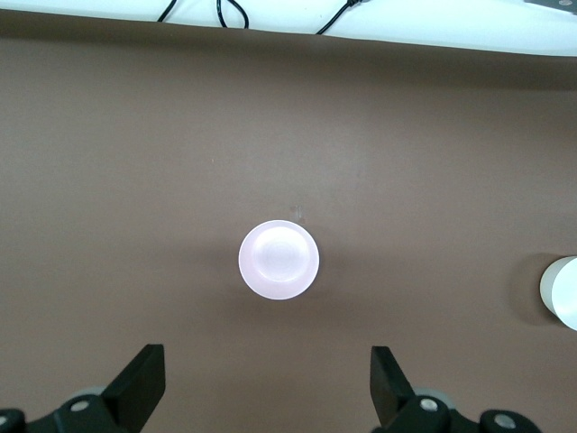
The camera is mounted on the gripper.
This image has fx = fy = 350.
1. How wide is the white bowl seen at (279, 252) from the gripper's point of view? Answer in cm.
approx. 12.2 cm
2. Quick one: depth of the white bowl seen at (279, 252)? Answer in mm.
approx. 562 mm
